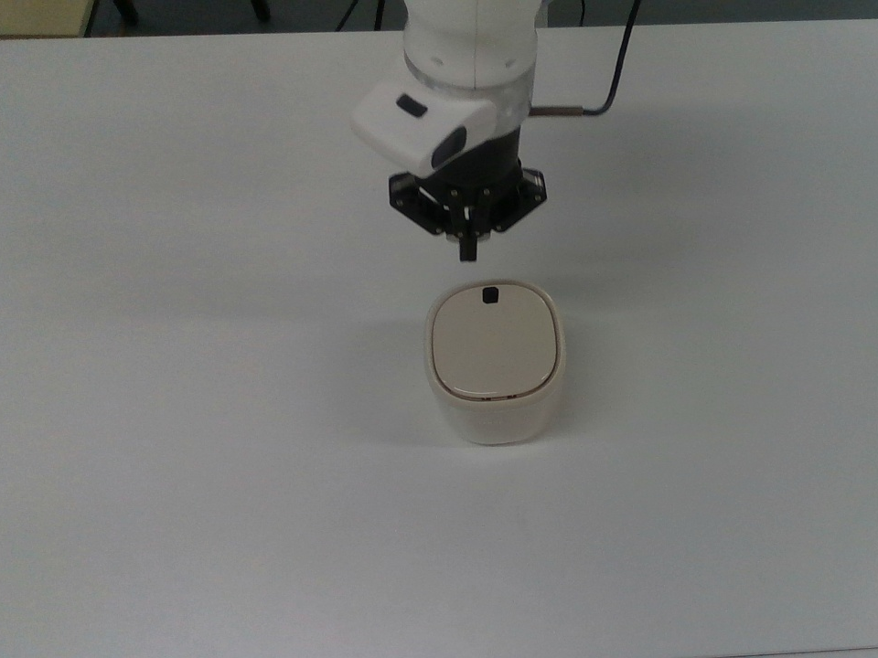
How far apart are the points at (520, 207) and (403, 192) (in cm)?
9.5
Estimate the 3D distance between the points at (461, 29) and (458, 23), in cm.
0.5
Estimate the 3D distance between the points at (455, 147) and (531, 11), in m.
0.10
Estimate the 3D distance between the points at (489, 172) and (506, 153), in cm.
1.8
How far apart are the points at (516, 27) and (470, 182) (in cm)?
13.5
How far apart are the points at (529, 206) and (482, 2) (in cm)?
22.4
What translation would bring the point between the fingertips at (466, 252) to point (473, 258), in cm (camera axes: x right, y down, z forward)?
0.7, 0.6, -1.0
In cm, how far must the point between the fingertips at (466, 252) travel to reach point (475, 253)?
1.8
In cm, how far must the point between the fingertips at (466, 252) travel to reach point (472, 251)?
2.0
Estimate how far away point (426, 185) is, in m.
0.63
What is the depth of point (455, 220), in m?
0.67
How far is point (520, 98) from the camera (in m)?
0.55
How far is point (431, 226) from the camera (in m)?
0.68
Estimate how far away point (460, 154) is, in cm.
57.7
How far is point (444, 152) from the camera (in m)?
0.53
